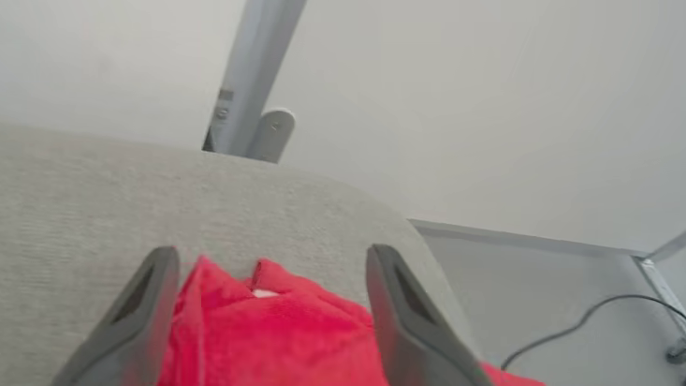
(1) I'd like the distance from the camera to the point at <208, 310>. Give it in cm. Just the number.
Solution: 20.2
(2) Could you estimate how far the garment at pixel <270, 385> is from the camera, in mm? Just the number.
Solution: 185
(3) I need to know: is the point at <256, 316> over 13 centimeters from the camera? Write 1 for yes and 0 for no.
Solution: 1
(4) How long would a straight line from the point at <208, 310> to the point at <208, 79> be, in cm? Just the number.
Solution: 32.4
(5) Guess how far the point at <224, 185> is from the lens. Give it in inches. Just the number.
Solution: 12.3
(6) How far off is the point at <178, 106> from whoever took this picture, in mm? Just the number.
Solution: 471
